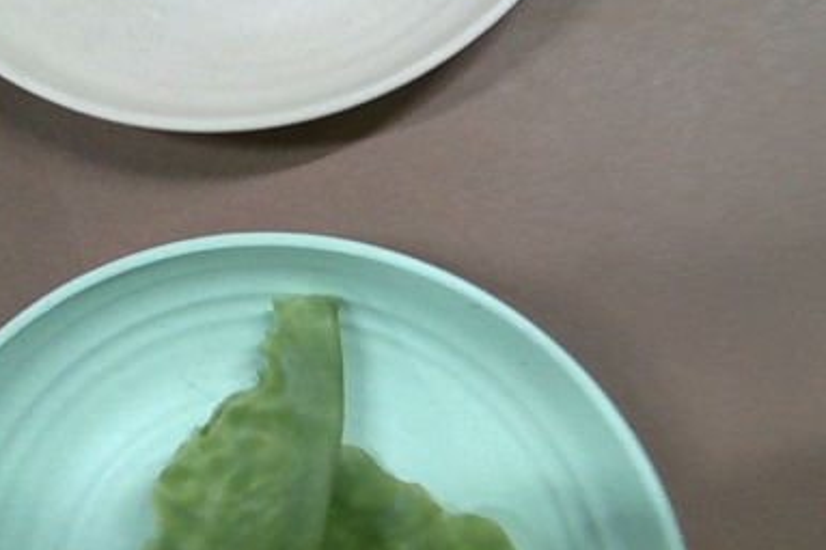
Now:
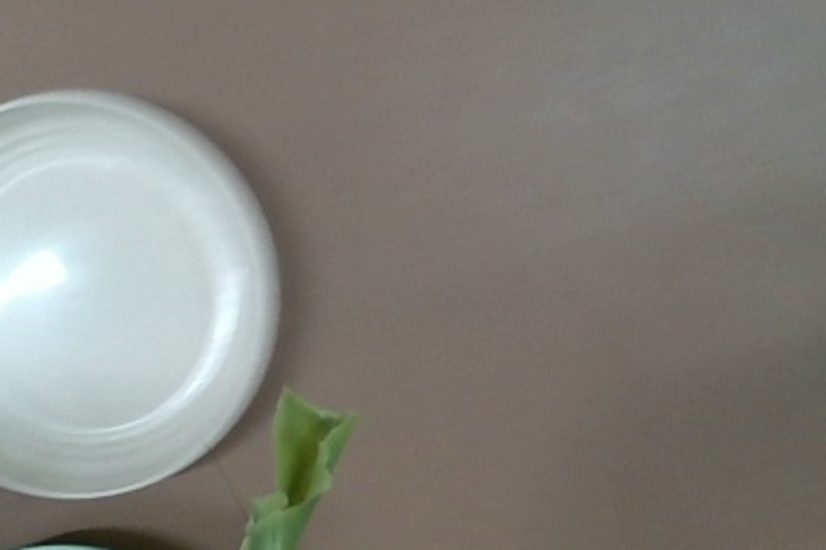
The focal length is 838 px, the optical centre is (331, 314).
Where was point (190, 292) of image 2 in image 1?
out of view
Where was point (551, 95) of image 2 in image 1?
out of view
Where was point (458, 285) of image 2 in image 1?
out of view
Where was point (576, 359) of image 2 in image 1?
out of view
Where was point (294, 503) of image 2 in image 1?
moved
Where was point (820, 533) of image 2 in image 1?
out of view
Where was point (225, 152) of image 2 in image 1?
out of view
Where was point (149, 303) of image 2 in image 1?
out of view
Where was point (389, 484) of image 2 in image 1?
out of view
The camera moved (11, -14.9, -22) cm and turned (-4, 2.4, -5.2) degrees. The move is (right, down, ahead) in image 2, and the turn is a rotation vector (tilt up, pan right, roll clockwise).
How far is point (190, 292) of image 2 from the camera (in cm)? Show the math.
In image 1: out of view, so can't triangulate
Estimated depth: about 41.5 cm
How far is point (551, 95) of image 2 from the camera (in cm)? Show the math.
In image 1: out of view, so can't triangulate
Estimated depth: about 41.6 cm
